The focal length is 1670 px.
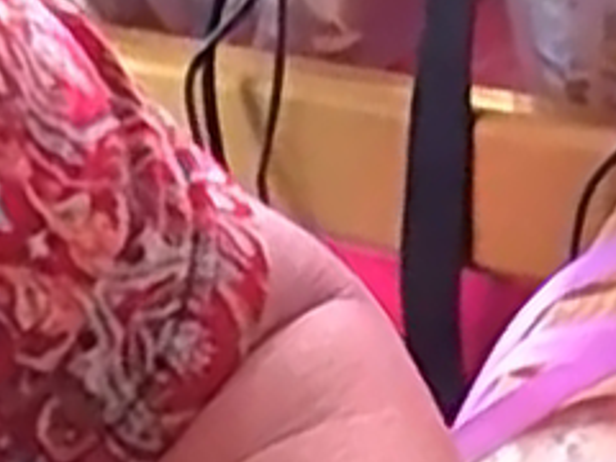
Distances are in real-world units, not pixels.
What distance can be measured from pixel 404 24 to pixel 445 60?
0.055m

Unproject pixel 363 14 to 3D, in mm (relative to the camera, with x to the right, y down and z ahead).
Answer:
(22, -85, 655)

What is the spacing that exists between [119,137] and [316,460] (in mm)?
59

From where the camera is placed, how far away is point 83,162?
0.840ft

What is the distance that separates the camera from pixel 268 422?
0.869 feet

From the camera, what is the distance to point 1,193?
0.243 meters

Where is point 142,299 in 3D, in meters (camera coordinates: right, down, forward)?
(-0.025, 0.010, 0.260)

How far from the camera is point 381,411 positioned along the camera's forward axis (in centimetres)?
27.0

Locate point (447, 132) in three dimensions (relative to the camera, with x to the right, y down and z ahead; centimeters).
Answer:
(5.0, -3.6, 59.9)

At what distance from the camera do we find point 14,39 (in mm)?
252

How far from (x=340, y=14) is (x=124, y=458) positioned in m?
0.418

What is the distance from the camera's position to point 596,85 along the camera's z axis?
2.039 feet

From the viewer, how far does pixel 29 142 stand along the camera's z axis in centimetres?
24.7

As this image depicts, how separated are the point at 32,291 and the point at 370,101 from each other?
0.382 metres

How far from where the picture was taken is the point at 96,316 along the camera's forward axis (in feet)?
0.836

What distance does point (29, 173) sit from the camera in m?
0.247

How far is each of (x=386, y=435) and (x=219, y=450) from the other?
2.6 cm
